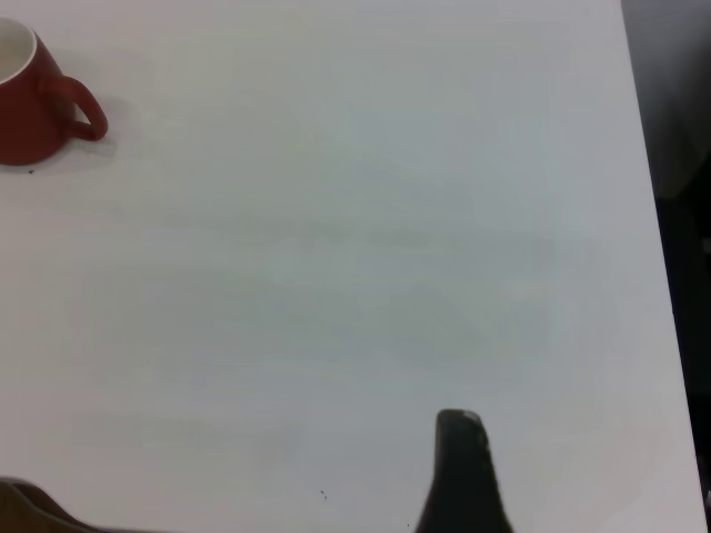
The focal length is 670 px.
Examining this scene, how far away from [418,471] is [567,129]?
1.093ft

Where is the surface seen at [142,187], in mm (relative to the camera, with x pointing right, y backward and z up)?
(-169, -556, 70)

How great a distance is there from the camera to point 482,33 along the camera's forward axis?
65.6 centimetres

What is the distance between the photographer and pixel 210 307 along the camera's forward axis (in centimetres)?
50.6

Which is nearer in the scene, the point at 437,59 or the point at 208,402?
the point at 208,402

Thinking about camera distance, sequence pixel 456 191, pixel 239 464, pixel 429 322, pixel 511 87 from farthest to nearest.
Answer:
pixel 511 87, pixel 456 191, pixel 429 322, pixel 239 464

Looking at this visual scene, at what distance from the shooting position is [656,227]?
55.5 cm

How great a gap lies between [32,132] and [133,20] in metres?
0.179

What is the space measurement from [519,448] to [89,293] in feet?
1.081

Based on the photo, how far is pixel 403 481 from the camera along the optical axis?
17.70 inches

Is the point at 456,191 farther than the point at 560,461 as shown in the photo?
Yes

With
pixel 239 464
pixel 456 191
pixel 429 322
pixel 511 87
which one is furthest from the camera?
pixel 511 87

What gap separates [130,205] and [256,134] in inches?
4.82

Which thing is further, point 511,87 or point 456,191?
point 511,87

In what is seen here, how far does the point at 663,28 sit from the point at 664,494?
25.76 inches

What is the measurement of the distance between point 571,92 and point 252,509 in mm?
453

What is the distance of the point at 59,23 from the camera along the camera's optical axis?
0.642 metres

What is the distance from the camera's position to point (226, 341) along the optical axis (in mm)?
493

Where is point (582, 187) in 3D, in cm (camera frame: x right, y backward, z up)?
(19.6, -57.1, 7.2)

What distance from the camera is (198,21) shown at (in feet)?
2.133

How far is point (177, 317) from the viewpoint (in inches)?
19.72

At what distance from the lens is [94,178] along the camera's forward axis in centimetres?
55.8

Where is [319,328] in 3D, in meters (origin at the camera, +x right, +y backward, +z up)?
(-0.022, -0.501, -0.042)
